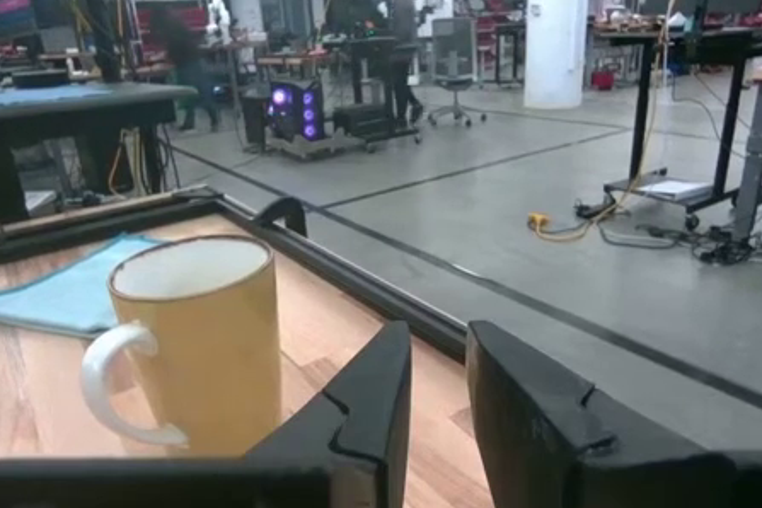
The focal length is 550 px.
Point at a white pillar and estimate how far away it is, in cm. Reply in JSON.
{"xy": [554, 9], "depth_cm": 502.6}
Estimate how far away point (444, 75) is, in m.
5.36
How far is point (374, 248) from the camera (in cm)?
285.4
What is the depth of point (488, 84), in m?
6.14
